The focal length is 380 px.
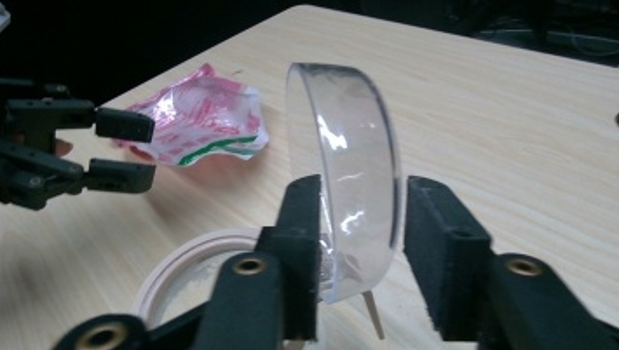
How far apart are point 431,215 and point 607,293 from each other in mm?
219

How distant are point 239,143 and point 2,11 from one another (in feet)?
0.577

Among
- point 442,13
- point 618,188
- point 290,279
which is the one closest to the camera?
point 290,279

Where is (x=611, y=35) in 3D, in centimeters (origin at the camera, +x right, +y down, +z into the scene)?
(128.1, -59.3, 153.6)

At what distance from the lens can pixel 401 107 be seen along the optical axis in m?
0.400

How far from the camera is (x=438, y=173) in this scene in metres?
0.321

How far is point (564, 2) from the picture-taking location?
5.864 feet

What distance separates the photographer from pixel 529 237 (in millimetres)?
259

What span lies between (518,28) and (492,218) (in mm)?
1722

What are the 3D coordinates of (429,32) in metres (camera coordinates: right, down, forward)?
(0.166, -0.197, 0.516)

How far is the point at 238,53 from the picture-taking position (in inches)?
22.64

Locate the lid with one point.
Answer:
(346, 148)

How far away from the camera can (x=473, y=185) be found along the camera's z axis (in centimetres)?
30.3

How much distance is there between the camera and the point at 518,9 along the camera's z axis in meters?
1.630

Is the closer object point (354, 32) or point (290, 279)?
point (290, 279)

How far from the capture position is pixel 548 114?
13.74 inches

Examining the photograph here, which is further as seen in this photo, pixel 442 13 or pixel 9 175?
pixel 442 13

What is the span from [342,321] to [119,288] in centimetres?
17.7
